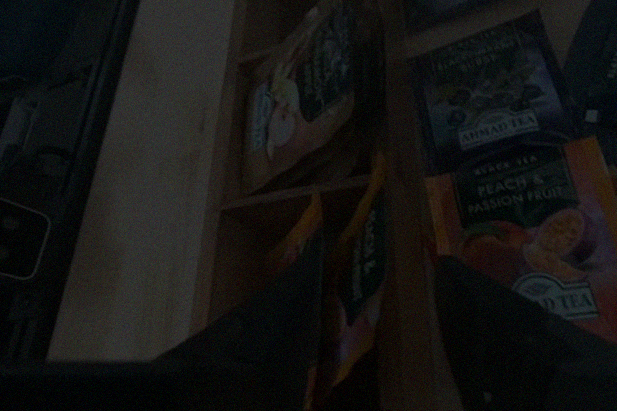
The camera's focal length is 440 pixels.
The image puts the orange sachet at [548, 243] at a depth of 15.5 centimetres.
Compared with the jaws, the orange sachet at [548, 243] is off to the right.
